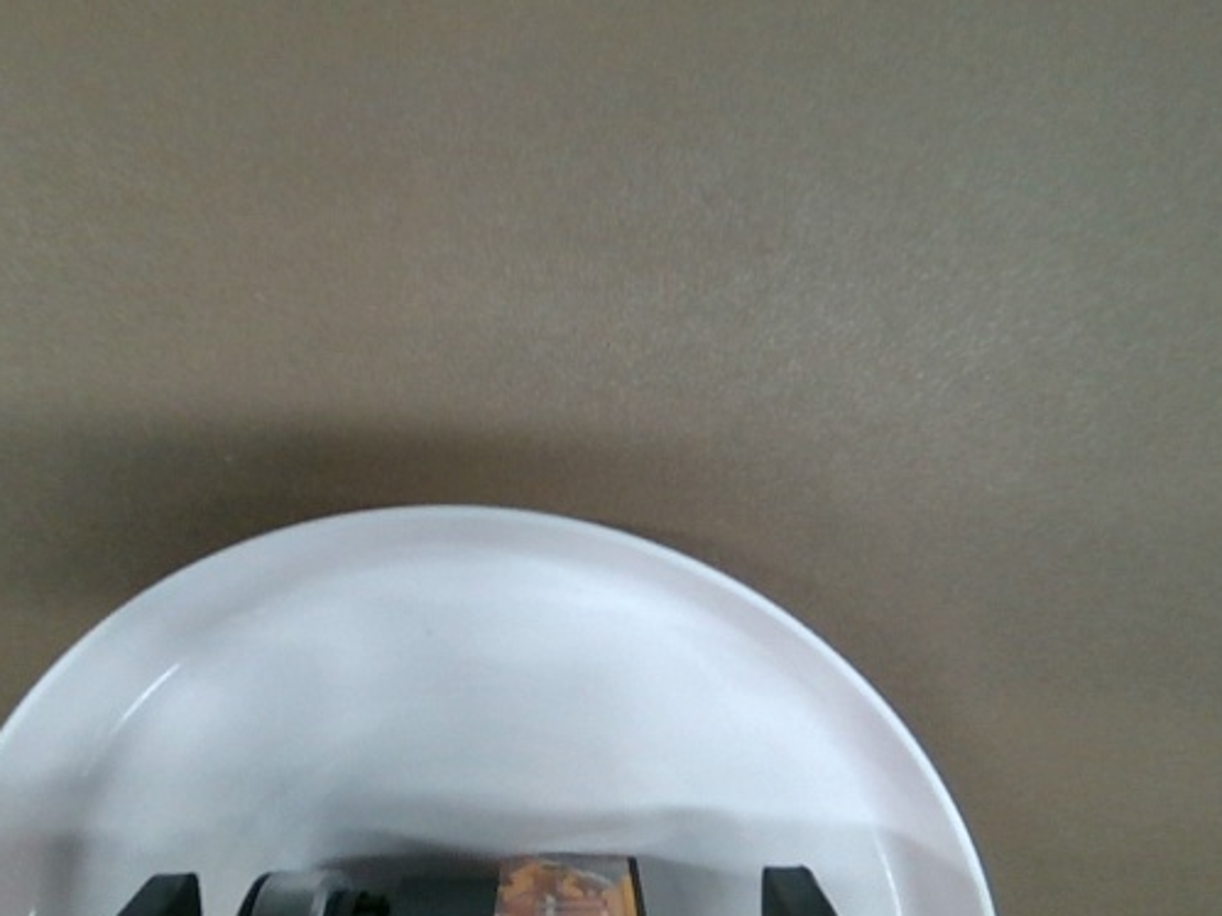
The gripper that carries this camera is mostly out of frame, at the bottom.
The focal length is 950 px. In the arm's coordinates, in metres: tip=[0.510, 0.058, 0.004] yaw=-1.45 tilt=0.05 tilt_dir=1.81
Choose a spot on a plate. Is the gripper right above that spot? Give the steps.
Plate: at (378, 691)
Going straight down, the gripper lands at: (481, 887)
Gap right in the picture ≈ -0.018 m
Gap up in the picture ≈ 0.033 m
Picture right, in the arm's axes = (cos(yaw), sin(yaw)) = (cos(-1.45), sin(-1.45)) = (0.121, -0.993)
Picture up, in the arm's axes = (-sin(yaw), cos(yaw)) = (0.993, 0.121)
Move = gap right · picture right + gap up · picture up = -0.018 · (0.121, -0.993) + 0.033 · (0.993, 0.121) = (0.031, 0.022) m
Target = tip + move = (0.510, 0.058) + (0.031, 0.022) = (0.541, 0.080) m
Length of the move = √(0.031² + 0.022²) = 0.038 m
Lined up (within 0.02 m)? 0.038 ≥ 0.02, so no
